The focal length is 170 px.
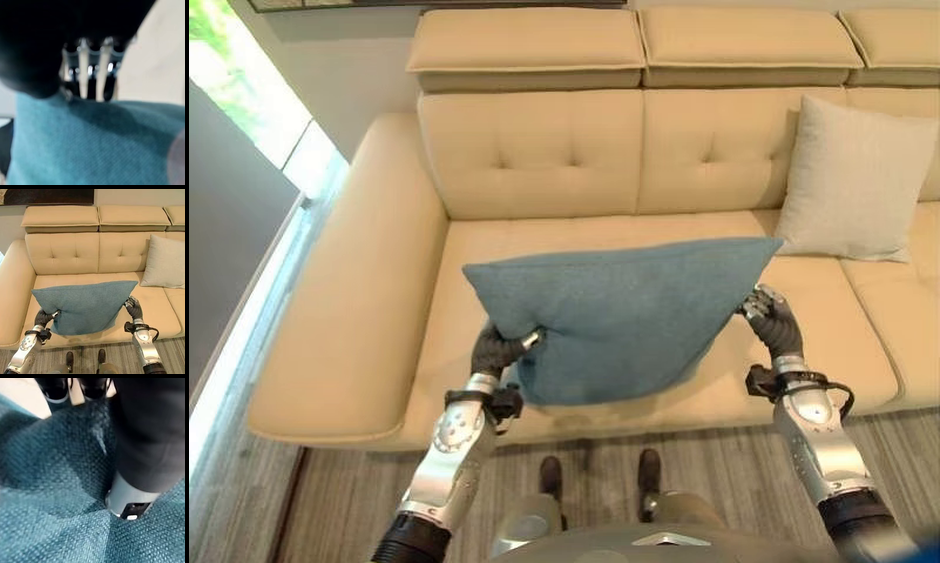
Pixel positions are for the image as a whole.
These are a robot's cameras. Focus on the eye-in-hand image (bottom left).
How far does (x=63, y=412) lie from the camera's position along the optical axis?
0.10 metres

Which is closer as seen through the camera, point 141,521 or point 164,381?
point 164,381

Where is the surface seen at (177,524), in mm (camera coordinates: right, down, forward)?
(54, 35, 100)

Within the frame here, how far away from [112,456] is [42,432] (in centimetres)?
3.8

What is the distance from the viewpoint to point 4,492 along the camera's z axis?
0.10 meters

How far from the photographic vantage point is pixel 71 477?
0.10 m

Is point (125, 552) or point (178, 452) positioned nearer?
point (178, 452)

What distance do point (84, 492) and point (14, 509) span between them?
38 mm

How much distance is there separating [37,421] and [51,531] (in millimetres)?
61

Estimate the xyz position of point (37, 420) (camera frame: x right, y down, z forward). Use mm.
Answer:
(-29, -26, 101)

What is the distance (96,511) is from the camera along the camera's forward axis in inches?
4.19

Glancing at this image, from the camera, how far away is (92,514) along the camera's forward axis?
4.18 inches

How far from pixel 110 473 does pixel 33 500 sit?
4.4 cm

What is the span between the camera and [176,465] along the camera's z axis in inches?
2.47

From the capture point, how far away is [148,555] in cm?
9.9

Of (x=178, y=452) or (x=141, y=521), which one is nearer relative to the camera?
(x=178, y=452)

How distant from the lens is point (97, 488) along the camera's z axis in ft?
0.34
